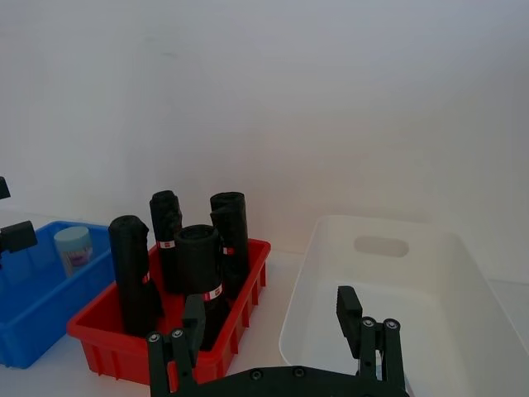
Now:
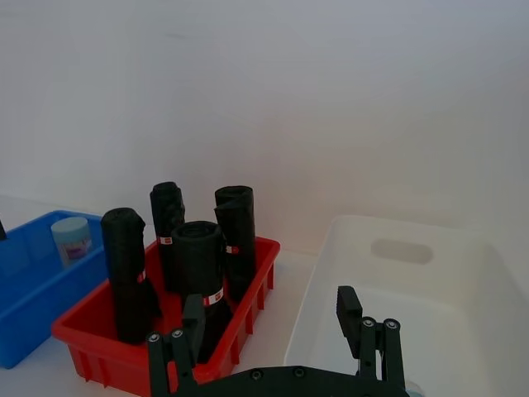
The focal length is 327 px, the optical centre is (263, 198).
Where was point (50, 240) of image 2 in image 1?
[52, 249]
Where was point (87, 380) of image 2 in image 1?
[99, 375]
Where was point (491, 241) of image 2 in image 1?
[457, 234]
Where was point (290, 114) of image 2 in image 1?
[276, 125]
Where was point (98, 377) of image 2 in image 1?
[110, 370]
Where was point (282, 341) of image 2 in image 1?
[275, 332]
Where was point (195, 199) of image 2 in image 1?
[189, 206]
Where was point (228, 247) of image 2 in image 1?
[224, 248]
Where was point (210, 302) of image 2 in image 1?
[210, 297]
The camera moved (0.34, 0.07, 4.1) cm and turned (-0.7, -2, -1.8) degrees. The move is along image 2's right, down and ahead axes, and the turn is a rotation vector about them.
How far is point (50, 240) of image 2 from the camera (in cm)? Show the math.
Match in image 1: (52, 249)
Lens distortion: small
Corrected for the turn = (52, 249) rotated by (0.7, 2, 1.8) degrees = (67, 238)
Parallax in x = 67 - 50 = 17 px
Pixels from centre = 67 - 263 = -196 px
Depth = (focal length * move right - pixels from centre * move ahead) / parallax = (327 * 0.34 - (-196) * 4.1) / 17 = (111.18 - (-803.6)) / 17 = 914.78 / 17 = 53.8 cm
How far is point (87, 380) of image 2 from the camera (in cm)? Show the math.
Match in image 1: (99, 375)
Lens distortion: small
Corrected for the turn = (99, 375) rotated by (0.7, 2, 1.8) degrees = (109, 362)
Parallax in x = 109 - 87 = 22 px
Pixels from centre = 109 - 263 = -154 px
Depth = (focal length * move right - pixels from centre * move ahead) / parallax = (327 * 0.34 - (-154) * 4.1) / 22 = (111.18 - (-631.4)) / 22 = 742.58 / 22 = 33.8 cm
